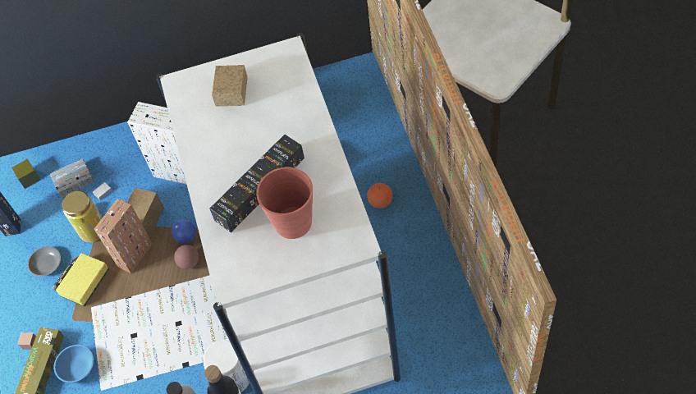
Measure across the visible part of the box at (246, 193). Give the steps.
Real size ≈ 19.6 cm
Edges: (218, 222), (297, 143)
Size in pixels = √((297 − 218)² + (222 − 143)²) = 112 px
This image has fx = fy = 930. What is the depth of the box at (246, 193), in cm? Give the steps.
Depth = focal length × real size / size in pixels = 930 × 19.6 / 112 = 162.8 cm
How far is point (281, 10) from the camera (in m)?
2.442
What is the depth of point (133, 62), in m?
2.445
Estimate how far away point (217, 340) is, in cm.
208.5
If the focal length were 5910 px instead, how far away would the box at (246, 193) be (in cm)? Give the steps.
Depth = focal length × real size / size in pixels = 5910 × 19.6 / 112 = 1034.3 cm
